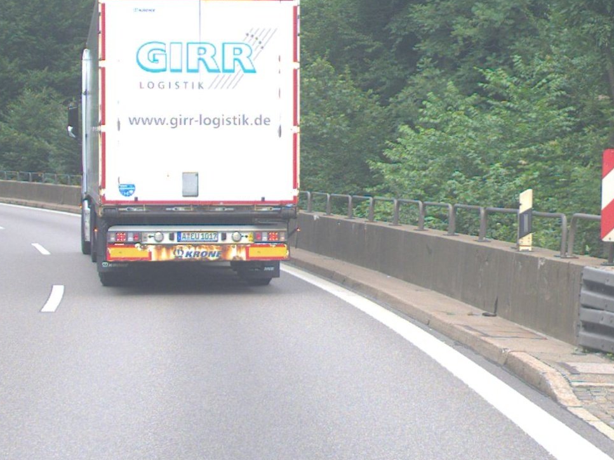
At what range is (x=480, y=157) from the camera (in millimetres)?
51261

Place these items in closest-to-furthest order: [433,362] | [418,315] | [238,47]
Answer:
[433,362]
[418,315]
[238,47]

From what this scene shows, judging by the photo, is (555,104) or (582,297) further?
(555,104)

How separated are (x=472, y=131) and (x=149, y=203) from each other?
1086 inches

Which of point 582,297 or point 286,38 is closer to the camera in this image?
point 582,297

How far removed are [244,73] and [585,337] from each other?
9281 mm

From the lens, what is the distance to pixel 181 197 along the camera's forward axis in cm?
2687

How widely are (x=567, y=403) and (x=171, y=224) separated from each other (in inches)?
500

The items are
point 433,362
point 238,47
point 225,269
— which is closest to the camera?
point 433,362

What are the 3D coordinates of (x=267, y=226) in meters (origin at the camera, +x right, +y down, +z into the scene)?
(-0.49, -0.04, 27.25)

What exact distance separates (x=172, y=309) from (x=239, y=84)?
322 cm

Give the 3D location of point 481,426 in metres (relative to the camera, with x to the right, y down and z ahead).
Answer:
(1.11, 1.24, 13.83)

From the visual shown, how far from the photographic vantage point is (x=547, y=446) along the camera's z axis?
12.7m

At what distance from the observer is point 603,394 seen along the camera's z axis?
15172 mm

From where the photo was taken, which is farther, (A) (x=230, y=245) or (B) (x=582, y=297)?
(A) (x=230, y=245)

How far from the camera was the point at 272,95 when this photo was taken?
88.4 feet

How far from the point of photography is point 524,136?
175ft

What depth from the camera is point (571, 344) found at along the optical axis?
62.2 ft

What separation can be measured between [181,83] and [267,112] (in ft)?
3.67

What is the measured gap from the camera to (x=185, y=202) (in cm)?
2684

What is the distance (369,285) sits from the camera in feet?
97.9

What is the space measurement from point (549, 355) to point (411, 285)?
445 inches

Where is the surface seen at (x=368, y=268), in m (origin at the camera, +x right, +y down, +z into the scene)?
(0.95, 0.59, 33.54)
